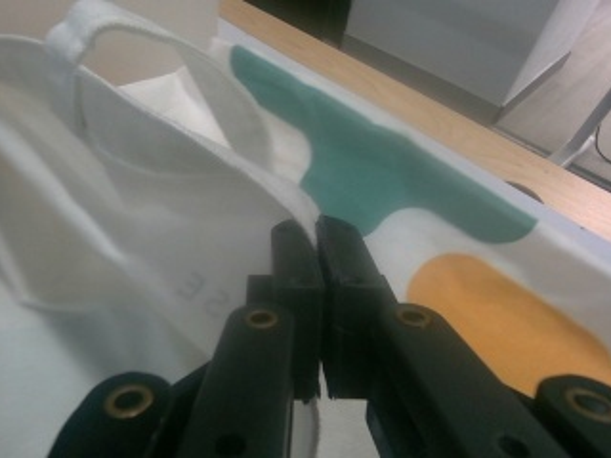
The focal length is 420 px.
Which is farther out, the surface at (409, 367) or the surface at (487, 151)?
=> the surface at (487, 151)
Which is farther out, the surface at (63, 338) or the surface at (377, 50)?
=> the surface at (377, 50)
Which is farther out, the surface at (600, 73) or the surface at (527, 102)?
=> the surface at (600, 73)
